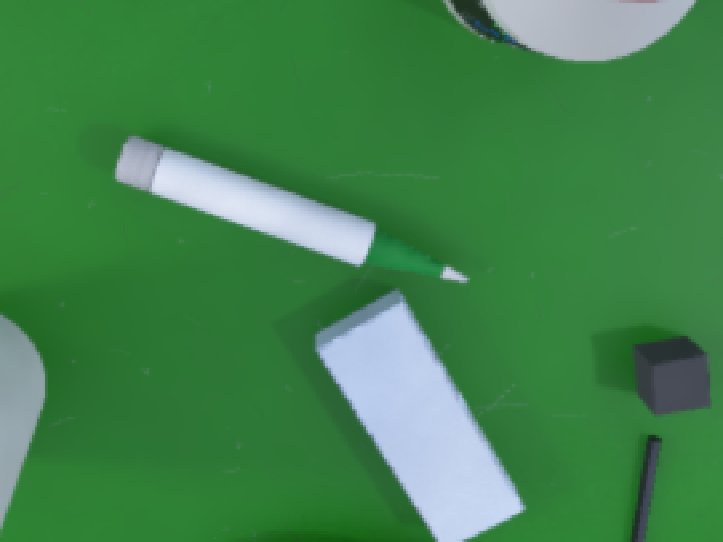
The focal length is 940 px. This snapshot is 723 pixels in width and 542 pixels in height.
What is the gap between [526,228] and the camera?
34.7cm

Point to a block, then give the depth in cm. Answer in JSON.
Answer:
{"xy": [417, 420], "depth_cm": 34.6}

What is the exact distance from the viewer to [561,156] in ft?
1.12

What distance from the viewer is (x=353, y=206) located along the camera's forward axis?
34.2 centimetres

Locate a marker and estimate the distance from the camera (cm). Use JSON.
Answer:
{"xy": [270, 209], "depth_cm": 32.4}

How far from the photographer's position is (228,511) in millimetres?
373

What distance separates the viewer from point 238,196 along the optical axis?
1.057ft

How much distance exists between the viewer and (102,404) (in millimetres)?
358
